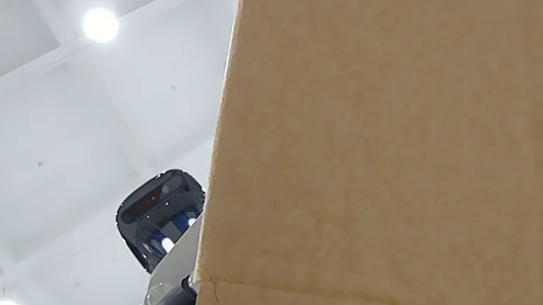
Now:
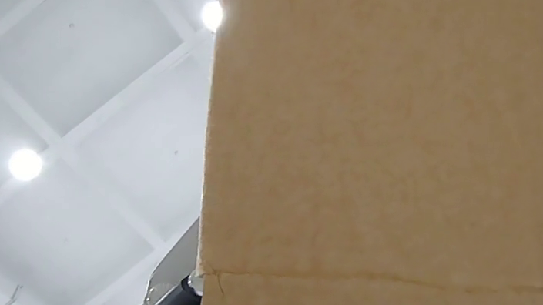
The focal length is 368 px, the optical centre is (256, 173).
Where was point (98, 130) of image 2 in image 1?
out of view
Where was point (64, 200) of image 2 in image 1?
out of view
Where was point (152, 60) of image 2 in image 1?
[22, 59]
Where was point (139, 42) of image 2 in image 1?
[7, 38]
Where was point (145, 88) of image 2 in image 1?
[9, 89]
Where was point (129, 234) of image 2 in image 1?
out of view
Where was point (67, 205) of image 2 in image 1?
out of view
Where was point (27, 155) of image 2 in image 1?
out of view
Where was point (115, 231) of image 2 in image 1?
out of view
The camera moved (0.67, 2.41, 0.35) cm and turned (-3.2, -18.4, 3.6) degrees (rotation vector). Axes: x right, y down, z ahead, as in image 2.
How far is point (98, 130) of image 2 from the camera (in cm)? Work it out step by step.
Match in image 1: out of view, so can't triangulate
Depth ~ 417.9 cm
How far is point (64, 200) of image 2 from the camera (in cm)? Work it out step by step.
Match in image 1: out of view, so can't triangulate
Depth ~ 448.7 cm
